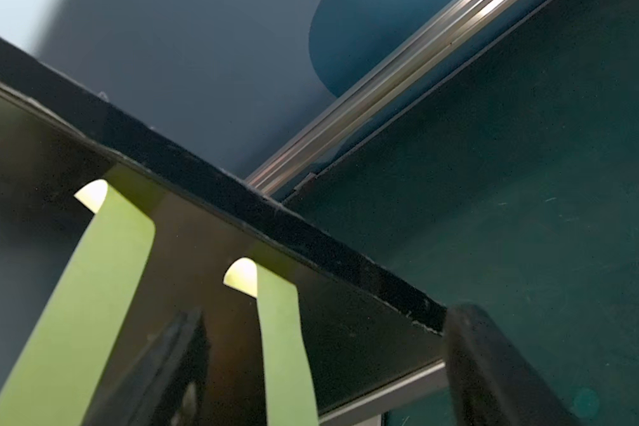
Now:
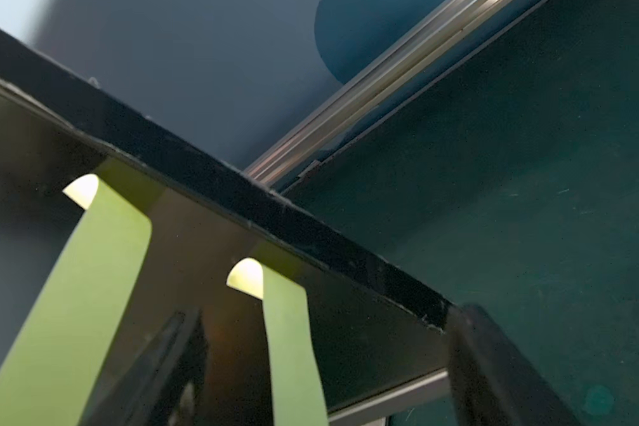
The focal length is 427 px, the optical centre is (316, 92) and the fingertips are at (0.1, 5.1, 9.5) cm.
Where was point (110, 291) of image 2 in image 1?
[116, 291]
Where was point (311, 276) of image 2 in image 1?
[303, 275]
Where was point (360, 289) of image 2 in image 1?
[349, 288]
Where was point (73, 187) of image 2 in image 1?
[83, 192]
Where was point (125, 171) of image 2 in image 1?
[132, 176]
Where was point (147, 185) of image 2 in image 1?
[151, 189]
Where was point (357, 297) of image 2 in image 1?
[347, 296]
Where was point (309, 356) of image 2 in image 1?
[301, 353]
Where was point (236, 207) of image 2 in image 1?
[233, 210]
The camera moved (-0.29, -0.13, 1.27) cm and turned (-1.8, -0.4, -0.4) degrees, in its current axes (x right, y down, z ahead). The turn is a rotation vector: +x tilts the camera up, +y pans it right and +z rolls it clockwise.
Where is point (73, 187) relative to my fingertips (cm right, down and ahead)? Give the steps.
Match in image 1: (83, 192)
Lens distortion: small
Corrected for the turn = (83, 192) rotated by (1.8, 0.4, 0.4) degrees = (88, 176)
Disparity in x = 88 − 73 = 15 px
Pixels from centre = 88 − 316 = -228 px
Depth = (focal length × move right − pixels from centre × move ahead) / disparity = (427 × (-0.29) − (-228) × 1.27) / 15 = (-123.83 − (-289.56)) / 15 = 165.73 / 15 = 11.0 cm
Right of the camera ≈ -6.2 cm
Down from the camera ≈ 2.3 cm
Offset = (right, down, depth) − fingertips = (-6.2, 2.3, 11.0) − (0.1, 5.1, 9.5) = (-6.3, -2.8, 1.5) cm
Between the fingers? no
